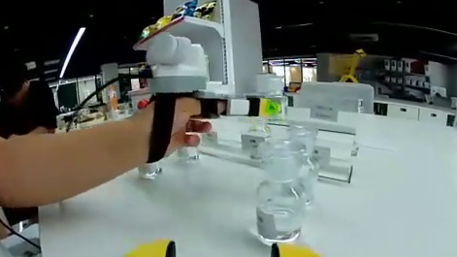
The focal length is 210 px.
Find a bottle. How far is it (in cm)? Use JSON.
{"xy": [279, 208], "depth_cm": 15.9}
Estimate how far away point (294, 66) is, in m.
4.928
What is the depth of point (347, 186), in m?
0.253
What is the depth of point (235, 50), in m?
2.968
